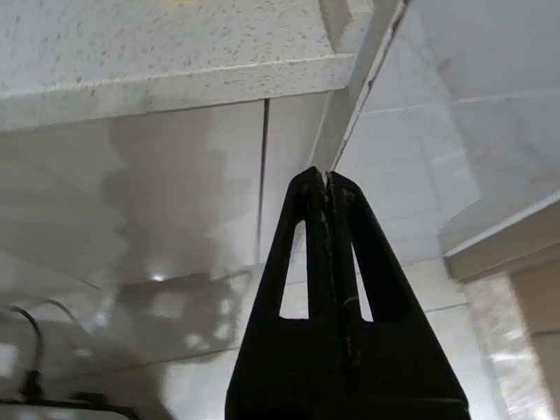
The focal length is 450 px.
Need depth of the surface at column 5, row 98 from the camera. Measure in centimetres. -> Approx. 27.7 cm
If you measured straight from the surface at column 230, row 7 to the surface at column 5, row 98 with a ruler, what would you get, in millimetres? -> Approx. 156 mm
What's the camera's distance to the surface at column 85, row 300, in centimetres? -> Approx. 96.8 cm
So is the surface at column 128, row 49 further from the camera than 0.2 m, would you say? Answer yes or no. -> Yes
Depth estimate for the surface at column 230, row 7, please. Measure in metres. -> Approx. 0.302 m
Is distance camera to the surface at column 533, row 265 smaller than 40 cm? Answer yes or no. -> No
